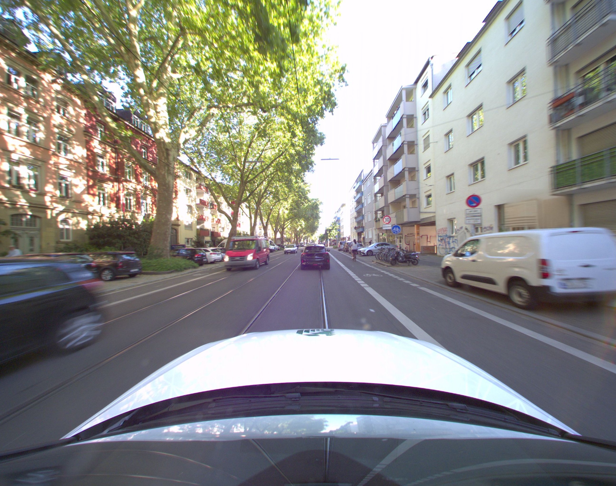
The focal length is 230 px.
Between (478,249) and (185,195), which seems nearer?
(478,249)

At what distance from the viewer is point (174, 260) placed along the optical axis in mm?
15204

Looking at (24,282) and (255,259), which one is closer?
(24,282)

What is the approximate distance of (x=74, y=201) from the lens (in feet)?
66.6

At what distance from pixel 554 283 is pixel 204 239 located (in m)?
46.6

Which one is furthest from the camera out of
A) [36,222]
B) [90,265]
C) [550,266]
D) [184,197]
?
[184,197]

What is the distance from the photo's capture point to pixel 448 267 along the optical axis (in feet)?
27.7

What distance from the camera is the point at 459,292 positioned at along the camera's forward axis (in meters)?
7.15

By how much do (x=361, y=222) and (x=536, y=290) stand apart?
56.1 metres

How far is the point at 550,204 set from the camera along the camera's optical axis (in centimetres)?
1106

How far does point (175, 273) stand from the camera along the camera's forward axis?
13.9 m

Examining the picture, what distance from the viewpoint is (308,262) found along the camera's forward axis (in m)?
12.7

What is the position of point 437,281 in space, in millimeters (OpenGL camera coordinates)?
(4835, -1538, -8918)

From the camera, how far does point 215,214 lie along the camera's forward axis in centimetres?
4909

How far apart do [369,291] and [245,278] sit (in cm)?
561

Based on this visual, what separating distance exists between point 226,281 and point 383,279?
21.6 feet

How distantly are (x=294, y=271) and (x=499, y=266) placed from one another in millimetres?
9082

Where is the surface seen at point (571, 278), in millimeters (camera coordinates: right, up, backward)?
(5370, -759, -4775)

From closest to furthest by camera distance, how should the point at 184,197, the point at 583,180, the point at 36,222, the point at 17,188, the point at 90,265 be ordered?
the point at 90,265 → the point at 583,180 → the point at 17,188 → the point at 36,222 → the point at 184,197

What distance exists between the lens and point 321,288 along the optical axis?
7.65m

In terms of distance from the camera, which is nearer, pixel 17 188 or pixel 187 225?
pixel 17 188

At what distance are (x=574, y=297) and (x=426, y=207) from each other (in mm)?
19443

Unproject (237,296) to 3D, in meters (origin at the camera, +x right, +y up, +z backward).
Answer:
(-2.18, -1.58, -6.69)
